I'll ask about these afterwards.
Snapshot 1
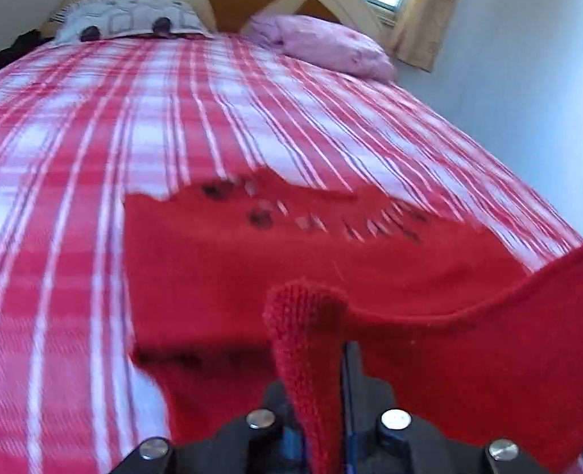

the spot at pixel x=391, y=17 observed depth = 63.9 inches.
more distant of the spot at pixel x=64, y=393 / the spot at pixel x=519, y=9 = The spot at pixel x=519, y=9.
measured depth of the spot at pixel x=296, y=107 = 26.5 inches.
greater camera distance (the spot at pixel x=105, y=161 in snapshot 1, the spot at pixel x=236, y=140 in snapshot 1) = The spot at pixel x=236, y=140 in snapshot 1.
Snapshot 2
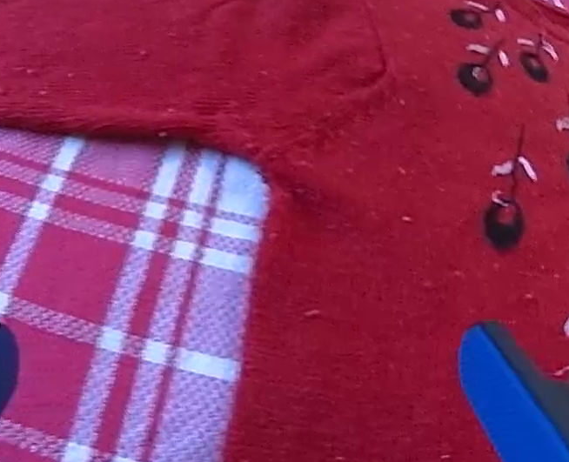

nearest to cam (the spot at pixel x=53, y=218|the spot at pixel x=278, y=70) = The spot at pixel x=53, y=218.
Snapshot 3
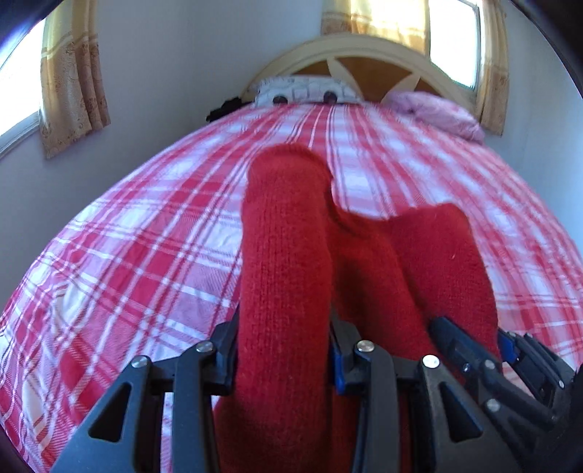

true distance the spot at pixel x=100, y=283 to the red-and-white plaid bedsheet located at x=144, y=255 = 2.6 inches.
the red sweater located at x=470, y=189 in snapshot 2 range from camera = 8.4 inches.
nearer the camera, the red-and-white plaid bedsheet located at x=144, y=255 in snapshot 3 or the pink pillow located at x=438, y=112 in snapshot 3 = The red-and-white plaid bedsheet.
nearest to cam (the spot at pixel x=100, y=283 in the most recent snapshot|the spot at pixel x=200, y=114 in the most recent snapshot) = The spot at pixel x=100, y=283 in the most recent snapshot.
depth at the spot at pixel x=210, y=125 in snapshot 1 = 18.7 inches.
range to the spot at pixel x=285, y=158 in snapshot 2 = 7.9 inches.
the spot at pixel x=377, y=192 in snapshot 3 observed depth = 11.9 inches.
